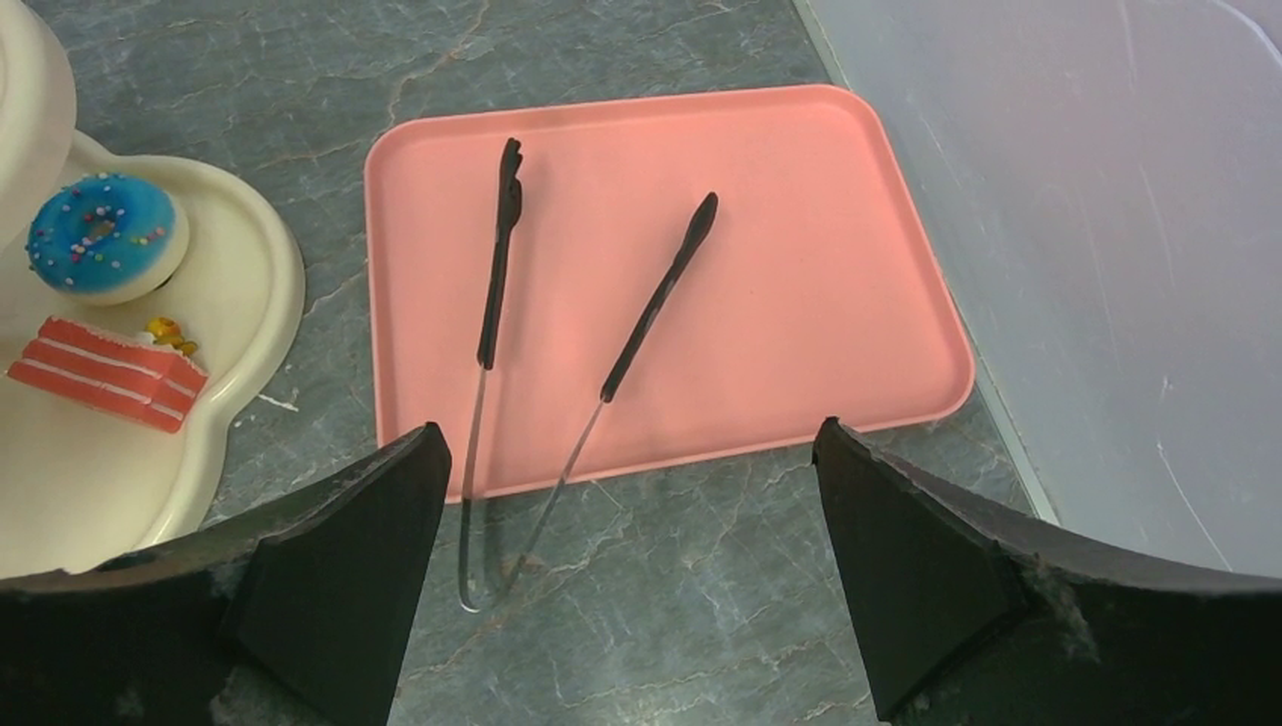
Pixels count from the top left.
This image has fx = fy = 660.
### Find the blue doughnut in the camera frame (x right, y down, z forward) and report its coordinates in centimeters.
-25.8, -6.3, 31.2

